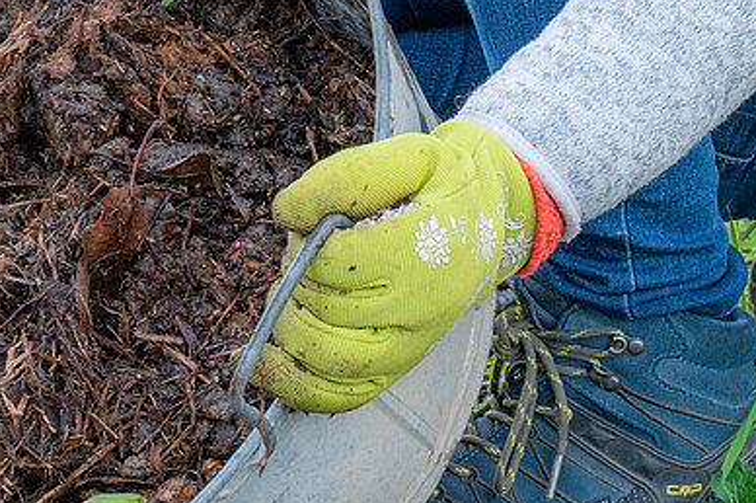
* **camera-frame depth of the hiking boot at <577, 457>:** 1.43 metres
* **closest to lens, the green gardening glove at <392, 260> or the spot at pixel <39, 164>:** the green gardening glove at <392, 260>
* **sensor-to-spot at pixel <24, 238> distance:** 1.32 metres
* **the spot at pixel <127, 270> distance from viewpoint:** 1.32 metres
